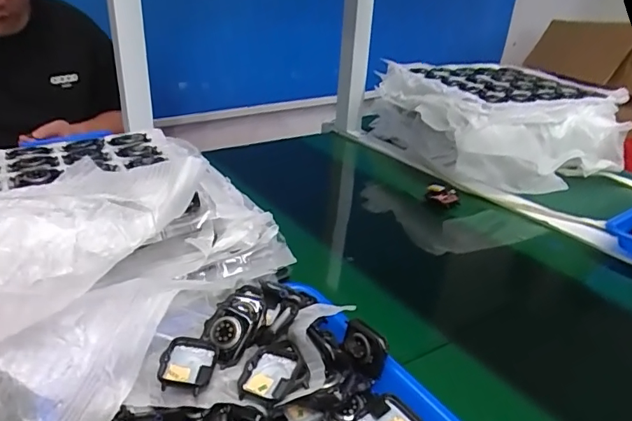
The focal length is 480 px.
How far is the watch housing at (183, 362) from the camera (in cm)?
34.7
